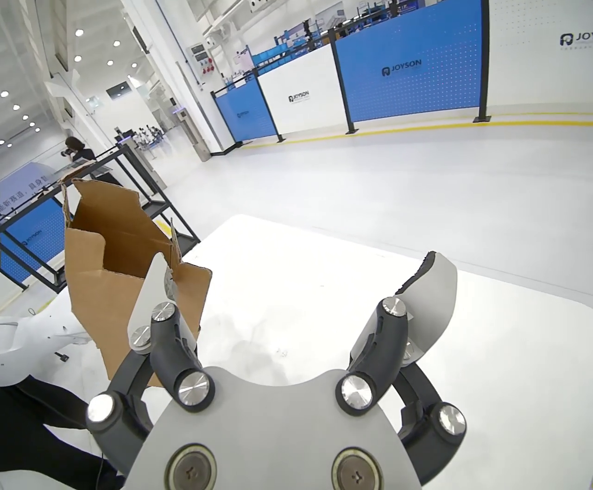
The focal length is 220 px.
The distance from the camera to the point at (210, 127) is 397.7 centimeters.
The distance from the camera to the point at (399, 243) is 131.6 centimeters.
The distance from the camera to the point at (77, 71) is 387.1 centimeters.
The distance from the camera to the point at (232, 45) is 431.6 centimeters.
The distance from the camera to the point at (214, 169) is 409.2 centimeters.
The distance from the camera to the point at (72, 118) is 416.7 centimeters.
